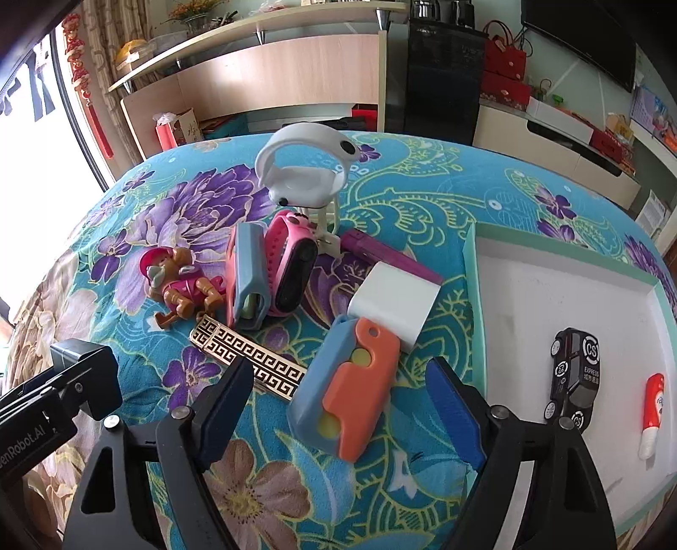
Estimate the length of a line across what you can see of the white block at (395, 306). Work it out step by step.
True size ~ 4.1 cm
Edge pixels: (358, 289), (425, 320)
Size in pixels = sqrt((425 - 358)**2 + (320 - 289)**2) = 74 px
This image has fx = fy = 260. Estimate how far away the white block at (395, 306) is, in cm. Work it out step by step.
Distance from the camera = focal length * true size / size in pixels = 260 * 4.1 / 74 = 14.4 cm
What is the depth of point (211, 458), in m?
0.060
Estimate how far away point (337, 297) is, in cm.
17.3
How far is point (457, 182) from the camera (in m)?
0.235
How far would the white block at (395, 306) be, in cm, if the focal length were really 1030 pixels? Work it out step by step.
Distance from the camera = focal length * true size / size in pixels = 1030 * 4.1 / 74 = 57.1 cm
